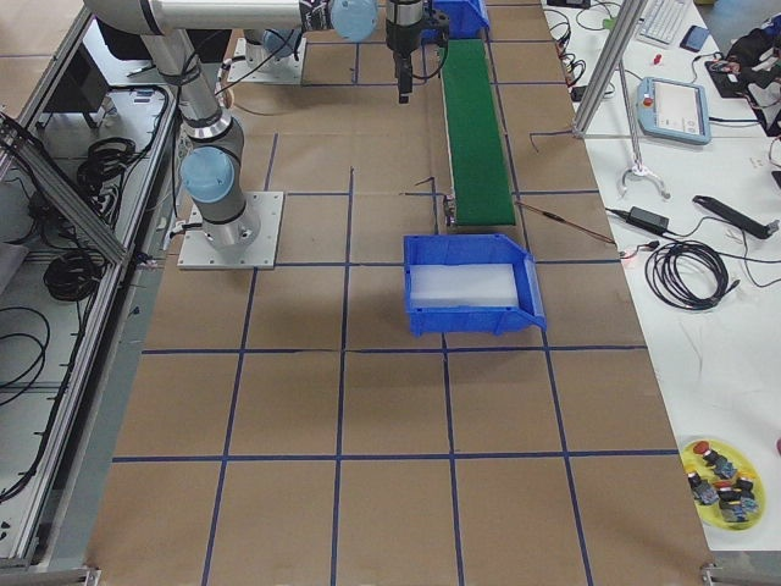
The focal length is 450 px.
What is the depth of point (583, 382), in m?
1.018
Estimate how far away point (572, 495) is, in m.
0.905
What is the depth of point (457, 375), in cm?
102.9
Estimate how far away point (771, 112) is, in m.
1.784
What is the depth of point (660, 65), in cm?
169.8
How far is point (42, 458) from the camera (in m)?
1.568
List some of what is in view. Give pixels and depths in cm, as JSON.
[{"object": "yellow plate of buttons", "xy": [726, 487], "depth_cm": 94.8}, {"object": "aluminium frame post", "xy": [622, 34], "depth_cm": 112.4}, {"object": "black power adapter", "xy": [641, 217], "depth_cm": 132.3}, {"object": "coiled black cable", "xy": [660, 267], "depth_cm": 124.8}, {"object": "red black conveyor wire", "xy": [549, 215], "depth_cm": 125.3}, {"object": "white foam pad right bin", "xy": [430, 285], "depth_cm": 111.3}]
